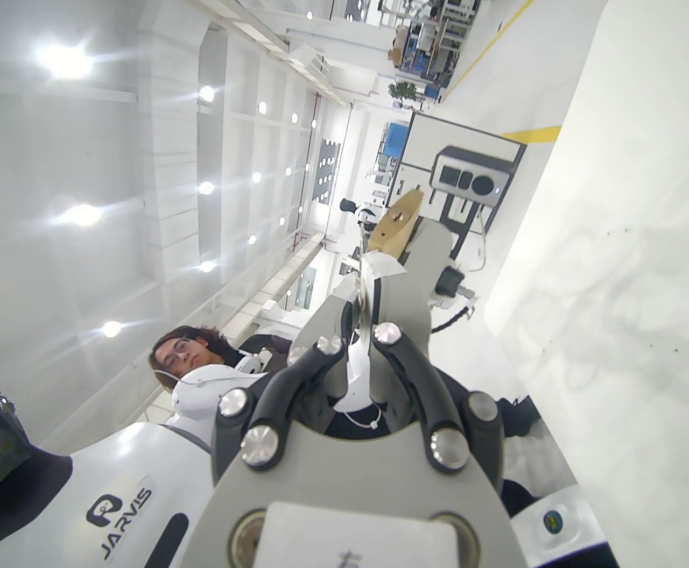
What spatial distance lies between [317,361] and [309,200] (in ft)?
22.606

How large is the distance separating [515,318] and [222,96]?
4872mm

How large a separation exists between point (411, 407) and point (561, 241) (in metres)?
0.437

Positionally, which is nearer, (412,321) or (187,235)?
(412,321)

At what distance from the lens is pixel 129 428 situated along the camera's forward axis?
364 millimetres

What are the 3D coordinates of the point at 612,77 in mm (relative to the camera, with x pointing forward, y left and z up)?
(327, -373, 272)

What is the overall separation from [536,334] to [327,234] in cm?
622.2

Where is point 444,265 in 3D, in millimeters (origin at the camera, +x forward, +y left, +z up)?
(178, -67, 3)

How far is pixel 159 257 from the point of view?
356.3cm

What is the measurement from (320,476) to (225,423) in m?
0.029

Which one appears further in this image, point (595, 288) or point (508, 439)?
point (508, 439)

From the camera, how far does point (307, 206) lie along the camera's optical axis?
21.909ft

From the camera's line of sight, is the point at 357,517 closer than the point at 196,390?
Yes

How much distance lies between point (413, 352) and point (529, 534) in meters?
0.834

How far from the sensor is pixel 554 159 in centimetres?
43.3

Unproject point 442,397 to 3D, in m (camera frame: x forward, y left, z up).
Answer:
(0.067, -0.025, -0.034)

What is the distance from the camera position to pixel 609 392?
250mm

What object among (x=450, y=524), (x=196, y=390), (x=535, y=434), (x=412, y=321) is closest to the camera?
(x=450, y=524)

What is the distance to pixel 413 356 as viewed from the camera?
0.079 metres

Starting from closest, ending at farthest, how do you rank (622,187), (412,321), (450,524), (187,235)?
(450,524)
(412,321)
(622,187)
(187,235)

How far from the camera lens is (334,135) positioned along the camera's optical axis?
6.290 meters

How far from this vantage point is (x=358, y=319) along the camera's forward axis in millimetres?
117

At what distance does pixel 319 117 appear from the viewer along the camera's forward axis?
625.7cm
